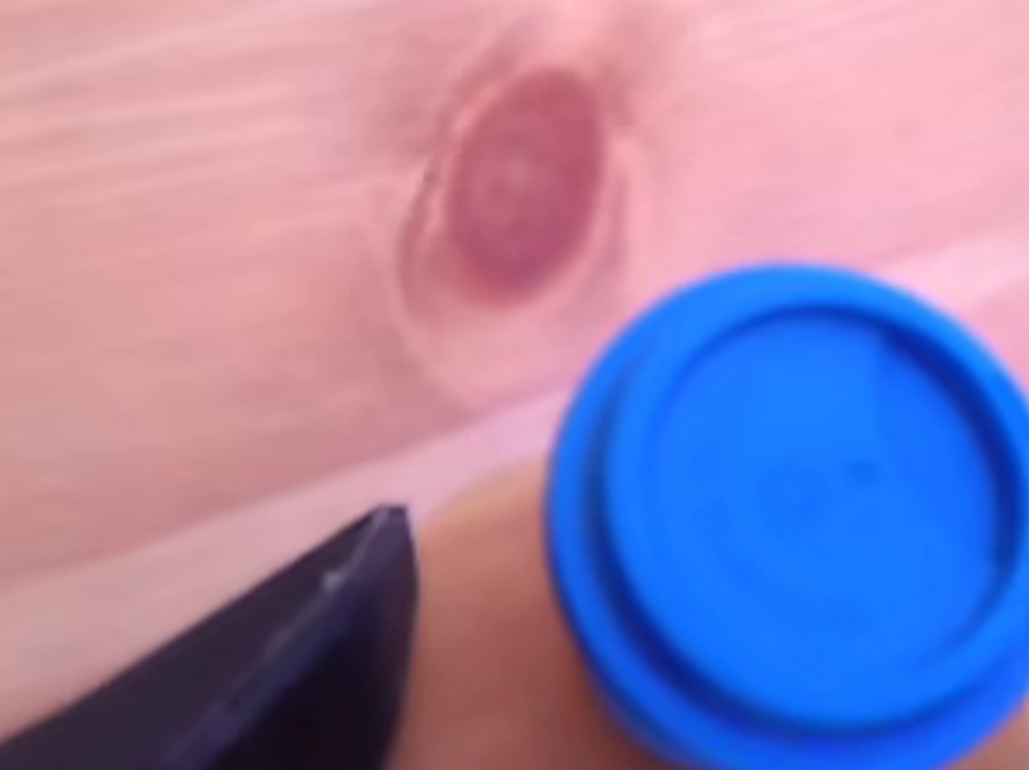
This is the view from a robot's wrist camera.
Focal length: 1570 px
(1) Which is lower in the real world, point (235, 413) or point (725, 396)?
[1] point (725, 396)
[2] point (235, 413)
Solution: 2
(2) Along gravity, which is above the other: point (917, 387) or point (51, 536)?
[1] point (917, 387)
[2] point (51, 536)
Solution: 1
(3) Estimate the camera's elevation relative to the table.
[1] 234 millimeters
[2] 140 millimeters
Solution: 2
